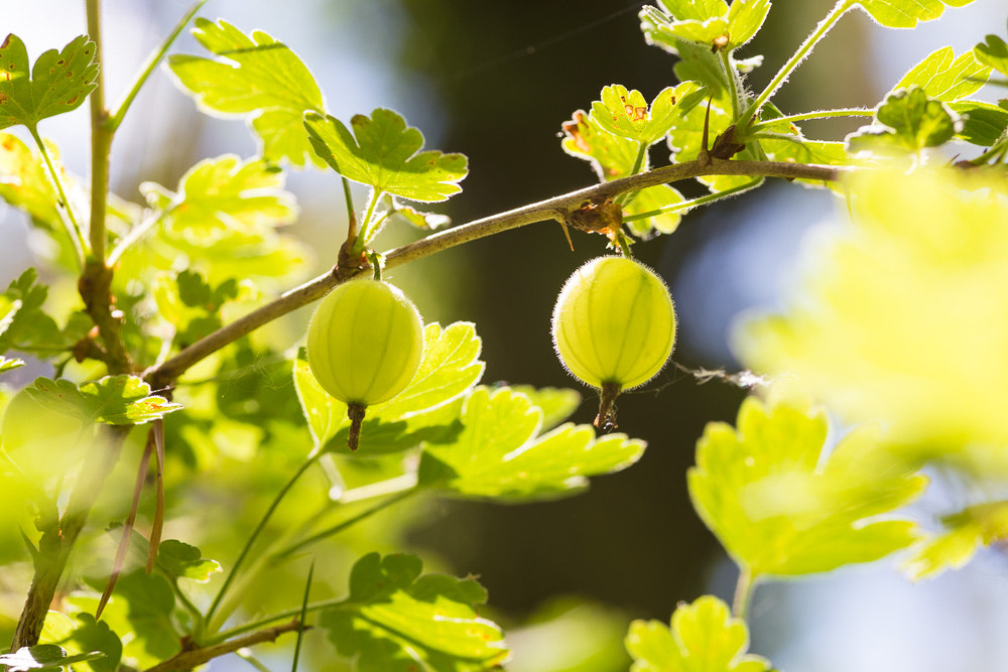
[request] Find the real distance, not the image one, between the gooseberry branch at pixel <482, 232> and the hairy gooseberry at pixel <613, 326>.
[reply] ~0.8 inches
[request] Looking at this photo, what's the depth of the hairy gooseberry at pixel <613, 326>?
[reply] ~5.1 inches
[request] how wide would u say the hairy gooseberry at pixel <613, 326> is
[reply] ~0.6 inches
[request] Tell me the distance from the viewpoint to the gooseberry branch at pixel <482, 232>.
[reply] ~4.9 inches
